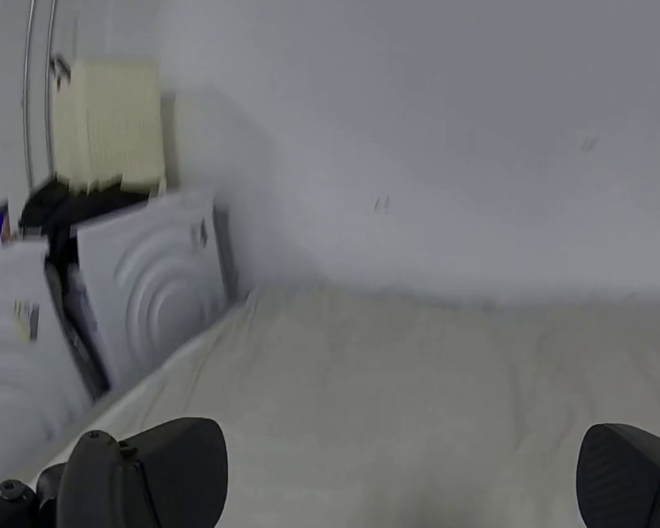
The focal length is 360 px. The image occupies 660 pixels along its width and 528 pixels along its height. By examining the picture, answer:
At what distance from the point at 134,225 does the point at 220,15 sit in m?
0.858

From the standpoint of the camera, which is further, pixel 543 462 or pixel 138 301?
pixel 138 301

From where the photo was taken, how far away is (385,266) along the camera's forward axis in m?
1.181

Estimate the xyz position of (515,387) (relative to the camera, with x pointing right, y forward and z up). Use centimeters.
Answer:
(34.3, 59.4, -24.2)

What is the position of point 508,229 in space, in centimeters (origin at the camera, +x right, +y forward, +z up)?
(53.2, 98.0, 10.5)

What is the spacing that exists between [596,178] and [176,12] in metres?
1.708

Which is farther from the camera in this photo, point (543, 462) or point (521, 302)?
point (521, 302)

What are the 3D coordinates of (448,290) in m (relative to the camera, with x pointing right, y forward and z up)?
(0.382, 1.116, -0.087)

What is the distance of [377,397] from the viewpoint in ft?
2.088

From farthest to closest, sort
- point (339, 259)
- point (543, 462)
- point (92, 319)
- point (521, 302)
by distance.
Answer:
point (339, 259)
point (521, 302)
point (92, 319)
point (543, 462)

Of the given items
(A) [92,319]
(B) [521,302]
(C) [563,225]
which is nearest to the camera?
(A) [92,319]

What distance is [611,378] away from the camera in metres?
0.538

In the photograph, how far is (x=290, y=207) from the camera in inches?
49.58

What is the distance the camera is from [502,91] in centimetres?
86.2

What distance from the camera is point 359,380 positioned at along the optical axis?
69.0 cm

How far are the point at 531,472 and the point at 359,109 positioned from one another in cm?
104.1

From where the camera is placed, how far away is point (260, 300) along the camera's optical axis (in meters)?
1.101

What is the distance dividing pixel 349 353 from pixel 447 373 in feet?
0.738

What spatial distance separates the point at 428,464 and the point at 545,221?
801 millimetres

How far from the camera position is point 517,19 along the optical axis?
0.770 metres

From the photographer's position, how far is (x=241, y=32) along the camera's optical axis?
112.6cm

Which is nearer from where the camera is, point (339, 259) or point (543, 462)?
point (543, 462)

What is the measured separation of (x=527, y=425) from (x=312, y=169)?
984 mm
